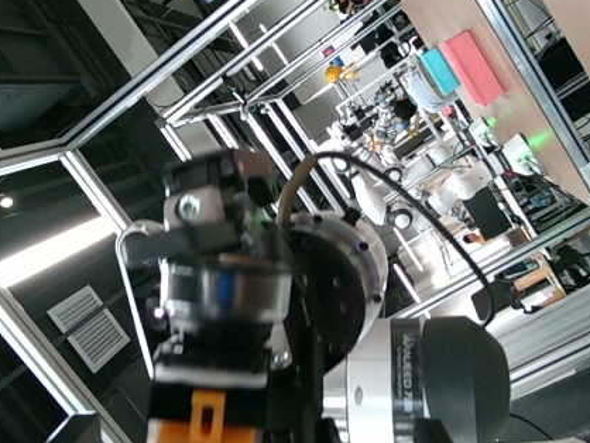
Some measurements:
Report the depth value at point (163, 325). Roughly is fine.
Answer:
11 inches.
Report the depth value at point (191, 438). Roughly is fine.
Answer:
8 inches.
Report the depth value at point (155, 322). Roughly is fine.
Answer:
11 inches.
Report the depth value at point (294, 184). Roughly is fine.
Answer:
14 inches.
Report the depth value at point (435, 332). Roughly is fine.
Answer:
17 inches.
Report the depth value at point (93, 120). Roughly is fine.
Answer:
57 inches.
